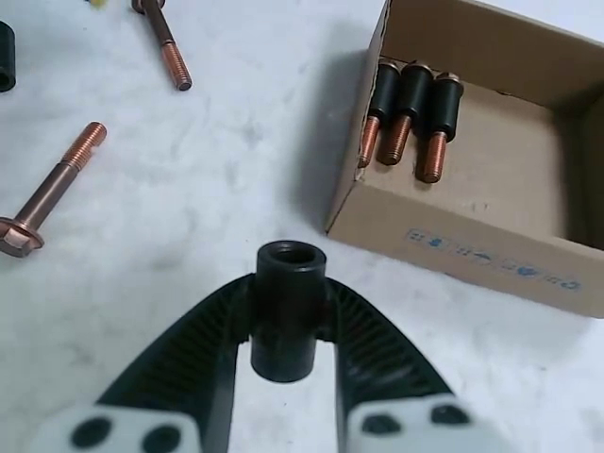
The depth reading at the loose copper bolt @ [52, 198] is 0.19 m.
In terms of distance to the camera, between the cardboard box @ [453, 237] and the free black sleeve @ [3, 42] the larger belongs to the free black sleeve.
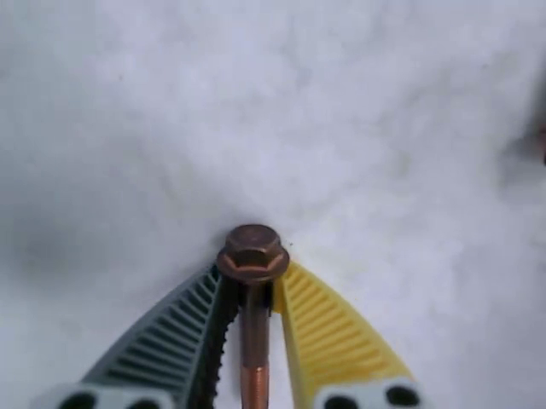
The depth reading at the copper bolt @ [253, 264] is 0.11 m.
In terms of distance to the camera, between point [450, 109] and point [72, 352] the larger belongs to point [72, 352].
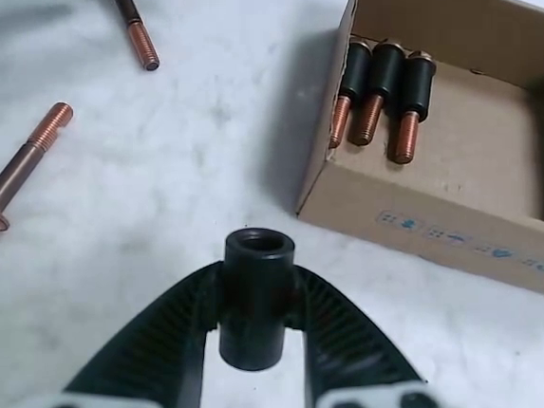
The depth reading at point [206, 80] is 0.24 m.
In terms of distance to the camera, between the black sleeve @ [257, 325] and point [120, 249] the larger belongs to point [120, 249].
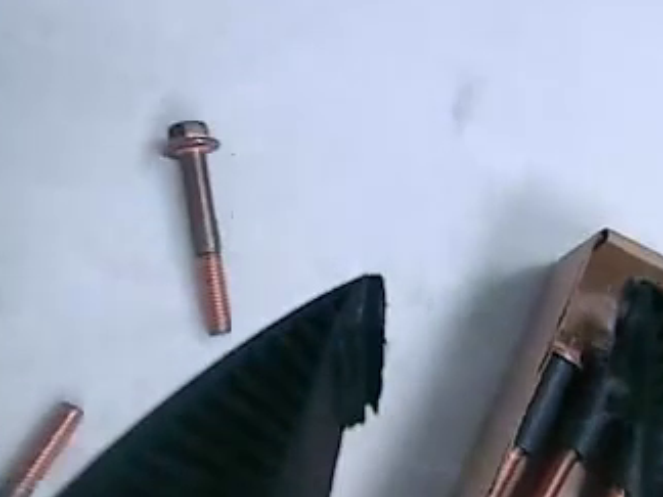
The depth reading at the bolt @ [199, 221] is 0.32 m.
